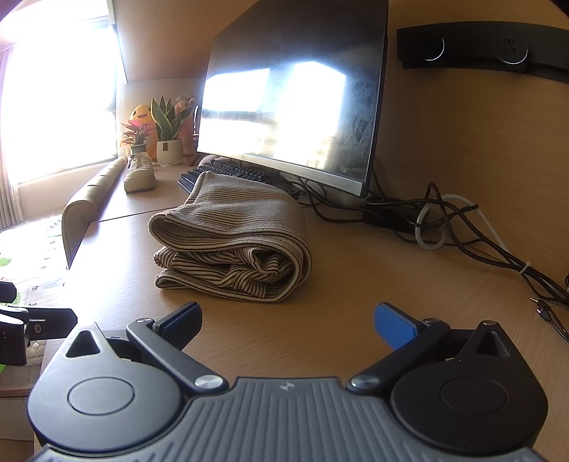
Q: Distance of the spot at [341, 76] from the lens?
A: 0.267 meters
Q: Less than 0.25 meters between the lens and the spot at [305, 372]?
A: yep
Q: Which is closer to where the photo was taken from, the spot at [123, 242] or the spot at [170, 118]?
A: the spot at [123, 242]
